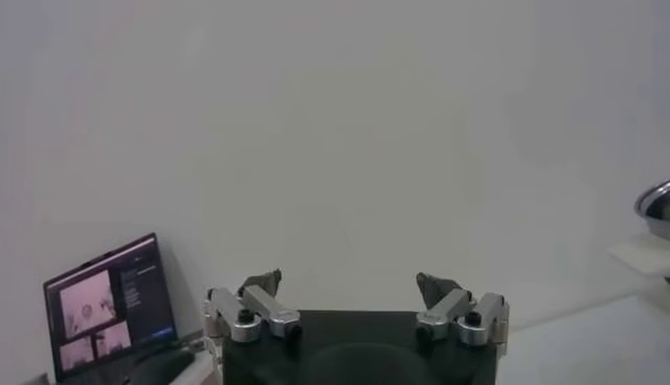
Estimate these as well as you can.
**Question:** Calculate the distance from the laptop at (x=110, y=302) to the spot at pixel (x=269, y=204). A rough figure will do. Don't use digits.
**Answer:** eighteen inches

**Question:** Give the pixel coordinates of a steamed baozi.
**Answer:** not visible

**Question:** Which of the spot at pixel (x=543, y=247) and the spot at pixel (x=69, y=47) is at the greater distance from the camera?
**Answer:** the spot at pixel (x=69, y=47)

